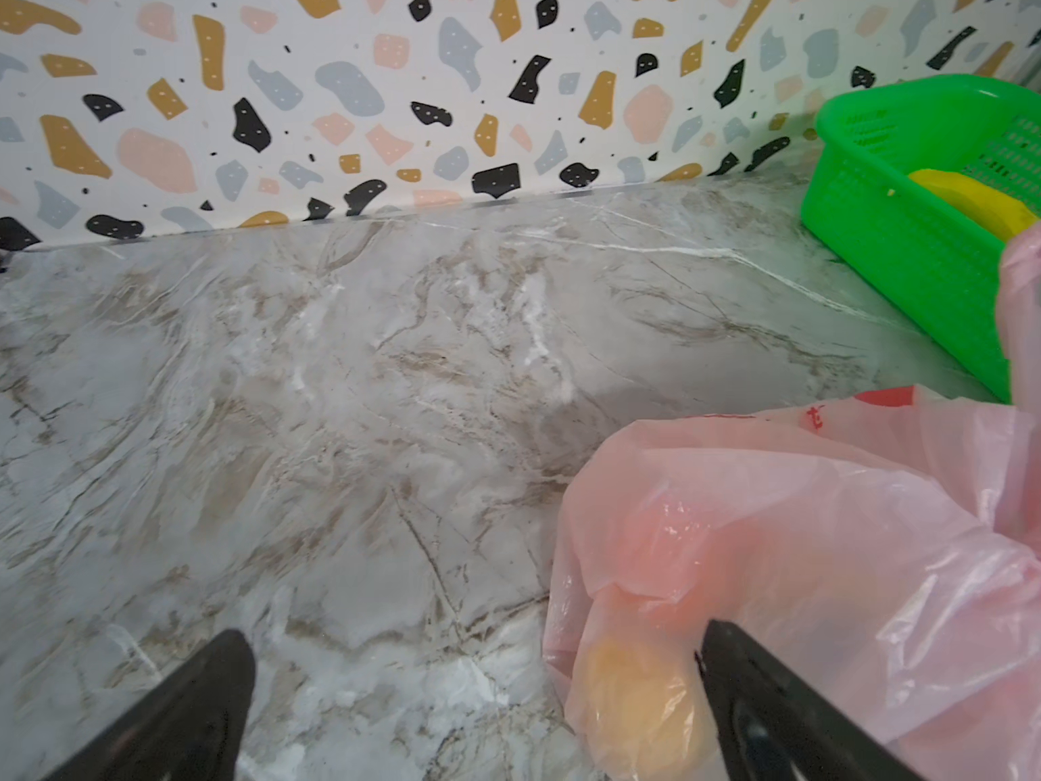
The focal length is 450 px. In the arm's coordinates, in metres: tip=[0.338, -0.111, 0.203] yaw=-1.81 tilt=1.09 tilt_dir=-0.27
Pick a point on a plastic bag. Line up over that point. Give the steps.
Plastic bag: pixel (981, 619)
Spot straight below the gripper: (465, 707)
Gap right in the picture: about 0.161 m
Gap up in the picture: about 0.014 m
Picture right, in the arm's axes = (cos(yaw), sin(yaw)) = (cos(-1.81), sin(-1.81)) = (-0.237, -0.972)
Picture up, in the arm's axes = (-sin(yaw), cos(yaw)) = (0.972, -0.237)
Move = gap right * picture right + gap up * picture up = 0.161 * (-0.237, -0.972) + 0.014 * (0.972, -0.237) = (-0.025, -0.160) m
Target = tip + move = (0.338, -0.111) + (-0.025, -0.160) = (0.313, -0.271) m
Length of the move = sqrt((-0.025)^2 + (-0.160)^2) = 0.162 m
Lined up already (within 0.02 m)? 0.162 >= 0.02, so no
